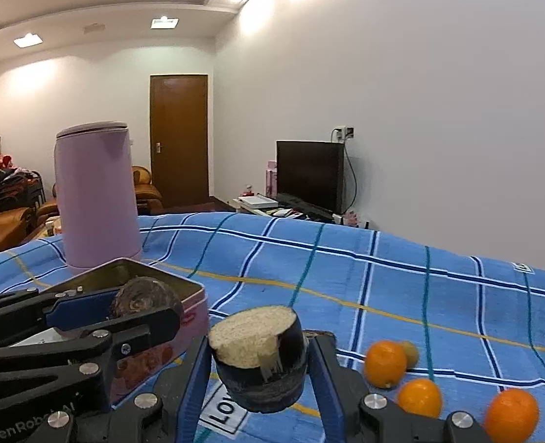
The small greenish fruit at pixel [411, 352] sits 22.5 cm from the camera.
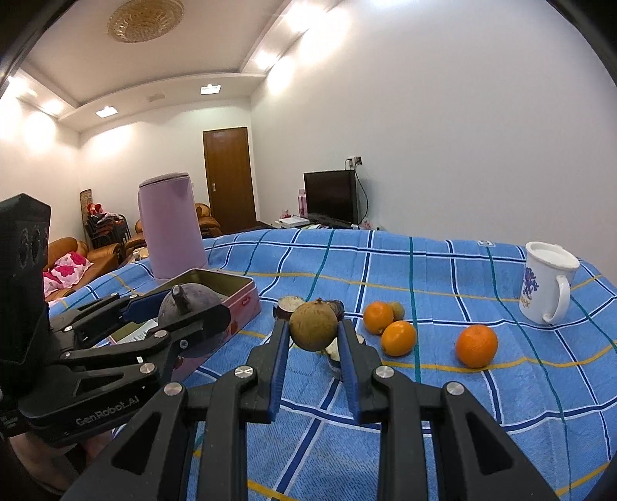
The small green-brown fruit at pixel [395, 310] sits 27.7 cm from the camera.
